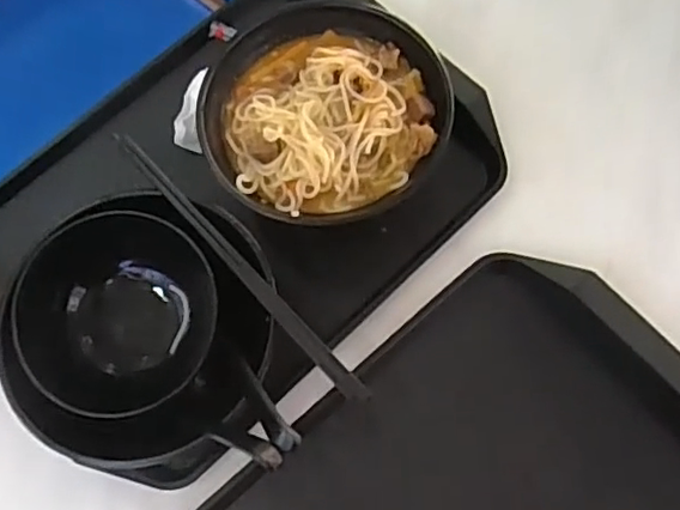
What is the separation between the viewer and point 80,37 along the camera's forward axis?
998mm

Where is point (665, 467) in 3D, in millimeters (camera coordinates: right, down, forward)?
(232, 152, 500)

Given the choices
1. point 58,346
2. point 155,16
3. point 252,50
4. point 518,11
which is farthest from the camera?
point 155,16

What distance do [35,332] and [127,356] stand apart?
6.7 cm

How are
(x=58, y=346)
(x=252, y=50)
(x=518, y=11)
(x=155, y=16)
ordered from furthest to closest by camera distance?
(x=155, y=16), (x=518, y=11), (x=252, y=50), (x=58, y=346)

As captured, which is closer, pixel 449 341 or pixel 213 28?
pixel 449 341

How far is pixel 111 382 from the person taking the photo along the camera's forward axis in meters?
0.506

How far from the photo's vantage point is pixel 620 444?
0.508 meters

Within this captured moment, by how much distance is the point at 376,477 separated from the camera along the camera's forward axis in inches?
20.23

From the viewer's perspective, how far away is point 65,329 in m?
0.502

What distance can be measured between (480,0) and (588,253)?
25.3 centimetres

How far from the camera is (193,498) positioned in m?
0.500

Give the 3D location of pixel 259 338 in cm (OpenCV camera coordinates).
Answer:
(-5.6, 5.7, 48.1)

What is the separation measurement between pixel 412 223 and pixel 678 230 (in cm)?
21.3

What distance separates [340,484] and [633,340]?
241mm

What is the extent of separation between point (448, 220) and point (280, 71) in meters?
0.183

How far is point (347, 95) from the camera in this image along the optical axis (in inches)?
20.94

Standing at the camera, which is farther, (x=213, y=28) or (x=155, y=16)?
(x=155, y=16)

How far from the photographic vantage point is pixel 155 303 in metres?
0.508

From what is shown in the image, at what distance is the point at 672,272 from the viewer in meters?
0.557

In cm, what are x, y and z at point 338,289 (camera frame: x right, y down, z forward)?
(-0.1, 2.7, 56.4)

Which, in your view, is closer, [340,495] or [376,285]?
[340,495]

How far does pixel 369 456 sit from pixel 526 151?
0.279 metres
